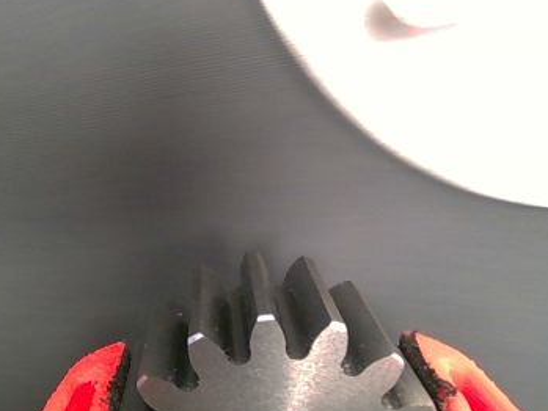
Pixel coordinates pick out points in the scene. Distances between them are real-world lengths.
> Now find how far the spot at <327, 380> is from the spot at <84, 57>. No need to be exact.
Straight line: 0.07 m.
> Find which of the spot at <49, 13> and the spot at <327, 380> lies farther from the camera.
The spot at <49, 13> lies farther out.
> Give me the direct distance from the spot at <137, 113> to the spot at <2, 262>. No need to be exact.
0.04 m
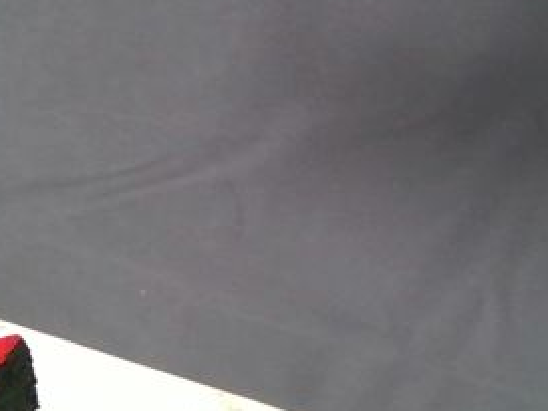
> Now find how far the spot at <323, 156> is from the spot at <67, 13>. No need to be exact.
Straight line: 0.08 m.
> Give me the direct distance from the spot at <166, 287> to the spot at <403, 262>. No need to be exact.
0.08 m
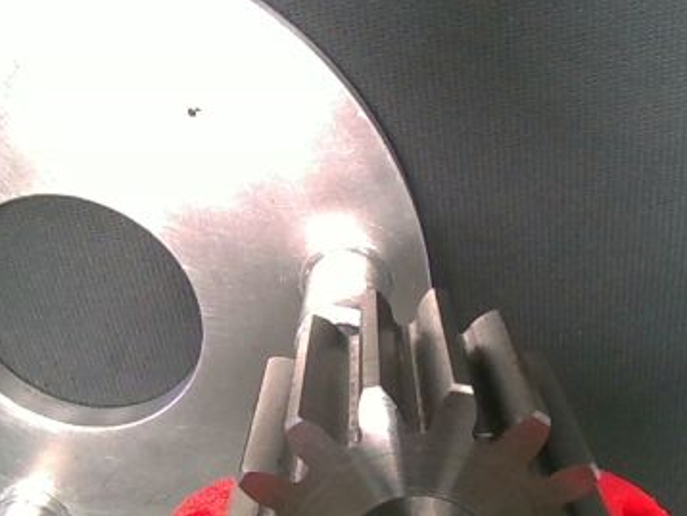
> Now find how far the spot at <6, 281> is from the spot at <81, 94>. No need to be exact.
Straight line: 0.04 m.
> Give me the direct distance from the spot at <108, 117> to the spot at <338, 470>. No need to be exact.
0.08 m
